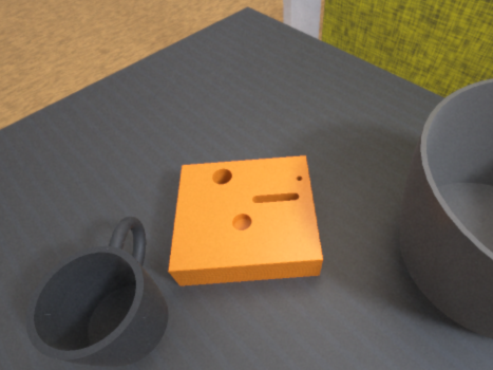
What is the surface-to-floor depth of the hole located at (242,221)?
0.8 cm
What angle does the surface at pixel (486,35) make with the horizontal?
90 deg
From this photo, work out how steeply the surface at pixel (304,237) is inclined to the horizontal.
0 deg
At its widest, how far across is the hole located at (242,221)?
1.6 cm
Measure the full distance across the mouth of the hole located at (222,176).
1.8 cm
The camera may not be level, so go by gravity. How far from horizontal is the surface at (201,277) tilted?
90 deg
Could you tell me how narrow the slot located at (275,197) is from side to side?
0.8 cm
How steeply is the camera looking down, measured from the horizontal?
51 deg
